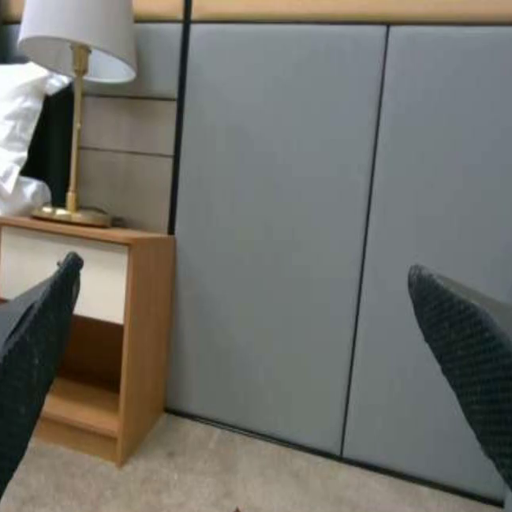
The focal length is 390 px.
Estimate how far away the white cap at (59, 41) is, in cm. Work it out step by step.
Physical size: about 27.4 cm
Endpoints: (18, 41), (133, 41)
Size in the image = 133 - 18 = 115 px
Distance = focal length * physical size / size in the image = 390 * 27.4 / 115 = 92.9 cm
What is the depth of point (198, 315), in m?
1.166
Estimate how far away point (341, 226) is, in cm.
103.8
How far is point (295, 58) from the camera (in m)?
1.032
